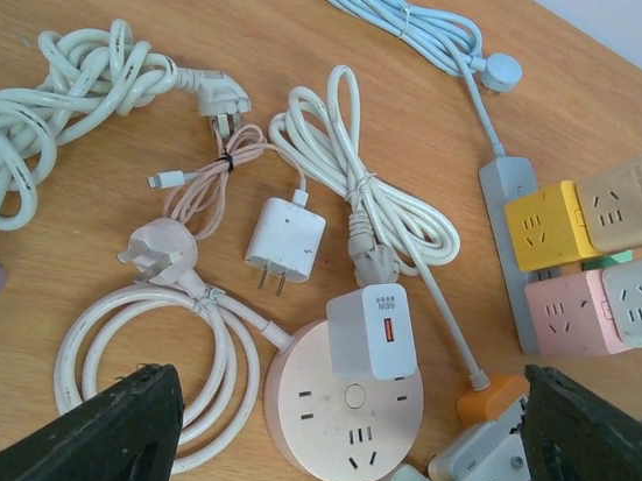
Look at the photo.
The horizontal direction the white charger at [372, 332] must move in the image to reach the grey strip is right.
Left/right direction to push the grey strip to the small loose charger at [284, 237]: left.
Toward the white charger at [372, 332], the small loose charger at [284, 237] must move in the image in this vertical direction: down.
